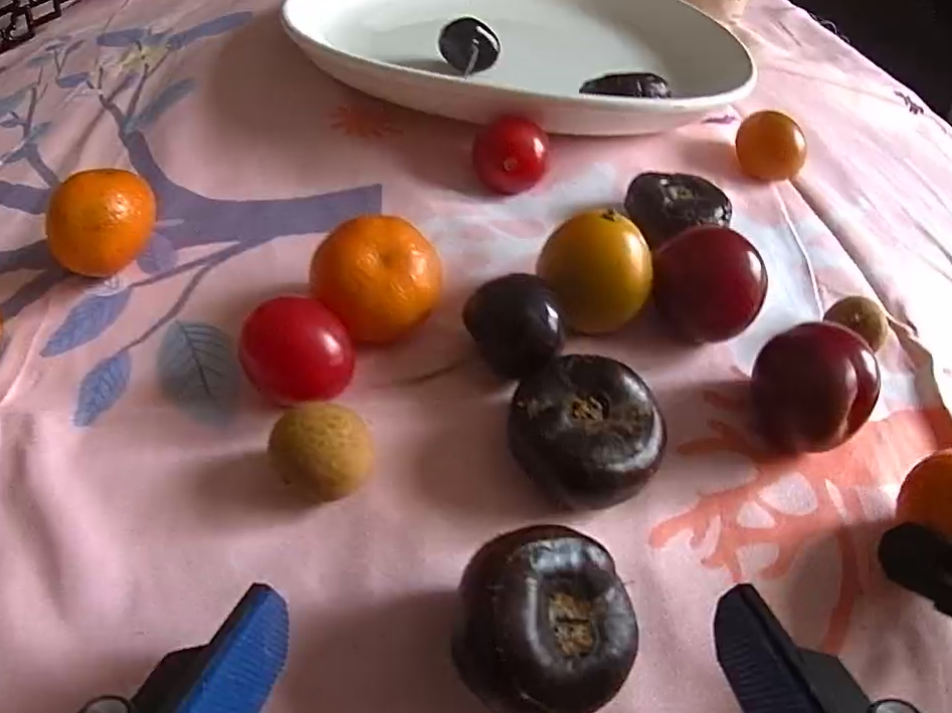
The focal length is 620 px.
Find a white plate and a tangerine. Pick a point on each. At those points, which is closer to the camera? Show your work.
White plate: at (367, 22), depth ≈ 30.4 cm
Tangerine: at (378, 272), depth ≈ 16.5 cm
Compare the depths: 16.5 < 30.4
Closer: tangerine
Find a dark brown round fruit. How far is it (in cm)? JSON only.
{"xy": [546, 635], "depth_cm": 11.3}
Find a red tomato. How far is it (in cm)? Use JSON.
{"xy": [295, 348], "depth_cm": 15.1}
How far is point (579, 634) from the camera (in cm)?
12.0
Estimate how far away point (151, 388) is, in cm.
16.4
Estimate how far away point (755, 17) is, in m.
0.45
